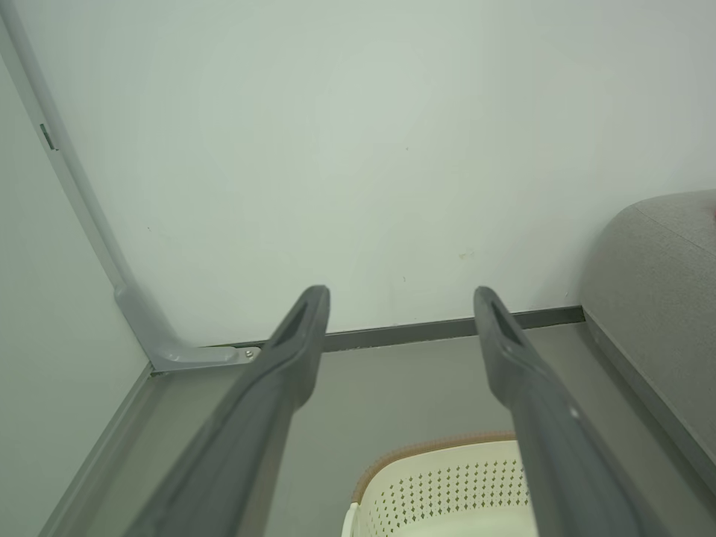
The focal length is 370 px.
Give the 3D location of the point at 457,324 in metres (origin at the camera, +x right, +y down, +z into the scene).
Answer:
(0.227, 0.127, 0.784)

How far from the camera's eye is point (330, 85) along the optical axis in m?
0.558

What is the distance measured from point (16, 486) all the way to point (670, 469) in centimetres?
91.8

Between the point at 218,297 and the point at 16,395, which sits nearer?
the point at 16,395

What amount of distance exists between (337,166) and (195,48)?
256mm

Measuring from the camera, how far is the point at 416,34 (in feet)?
1.716

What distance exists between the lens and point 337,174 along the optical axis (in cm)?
62.4

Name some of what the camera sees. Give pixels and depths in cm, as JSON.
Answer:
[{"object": "basket", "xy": [441, 484], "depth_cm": 45.9}]

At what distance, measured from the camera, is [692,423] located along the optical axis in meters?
0.424

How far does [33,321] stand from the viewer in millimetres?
509

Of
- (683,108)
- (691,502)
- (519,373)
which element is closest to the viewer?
(519,373)

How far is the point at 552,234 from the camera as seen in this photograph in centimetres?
68.3

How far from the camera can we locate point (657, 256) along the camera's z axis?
0.494 metres

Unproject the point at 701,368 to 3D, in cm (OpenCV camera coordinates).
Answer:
(45.8, 13.3, 40.9)

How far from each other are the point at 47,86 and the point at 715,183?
1.173 metres

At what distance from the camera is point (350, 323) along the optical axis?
0.780 m

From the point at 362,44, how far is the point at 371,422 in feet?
2.031

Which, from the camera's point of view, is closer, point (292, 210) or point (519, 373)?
point (519, 373)
